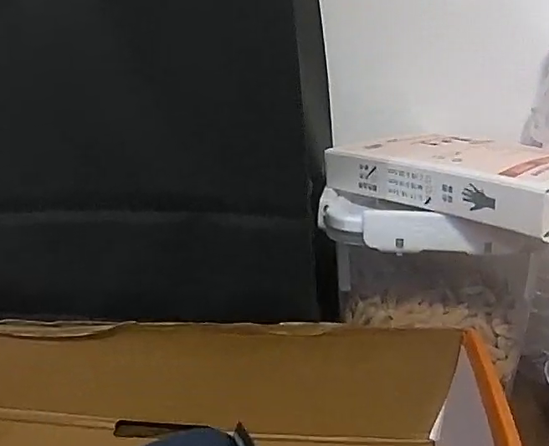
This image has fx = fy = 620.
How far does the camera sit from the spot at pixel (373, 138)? Close to 0.362 m.
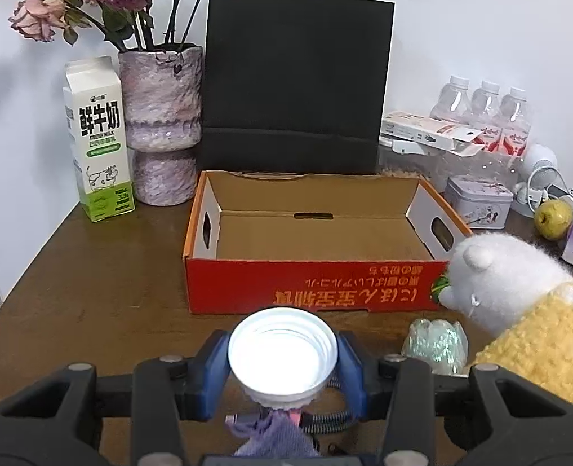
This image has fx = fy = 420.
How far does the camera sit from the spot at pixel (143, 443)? Close to 0.064 m.
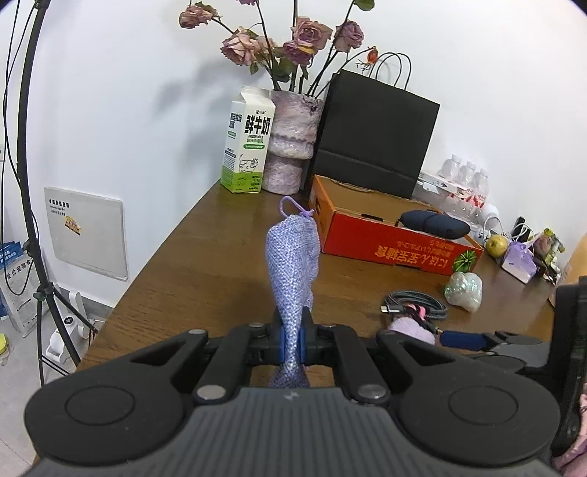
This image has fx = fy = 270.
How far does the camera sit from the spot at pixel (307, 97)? Close to 0.523 m.
